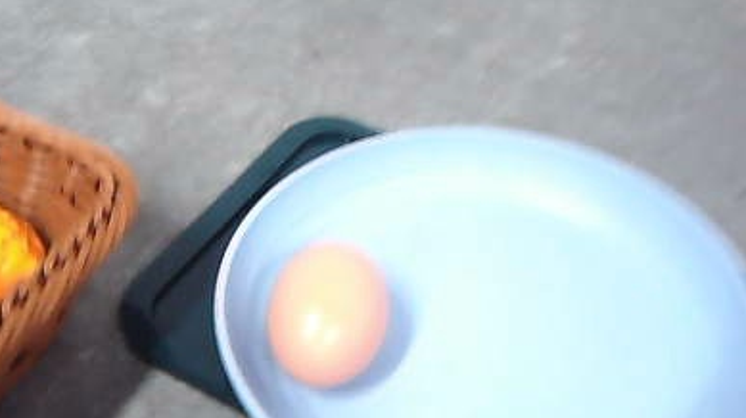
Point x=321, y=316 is 0.042 meters above the table.
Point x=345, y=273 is 0.045 meters above the table.
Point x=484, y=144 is 0.027 meters above the table.
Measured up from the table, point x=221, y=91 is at 0.000 meters.
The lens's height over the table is 0.269 meters.
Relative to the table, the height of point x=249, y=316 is 0.023 meters.
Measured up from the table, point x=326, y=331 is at 0.040 meters.
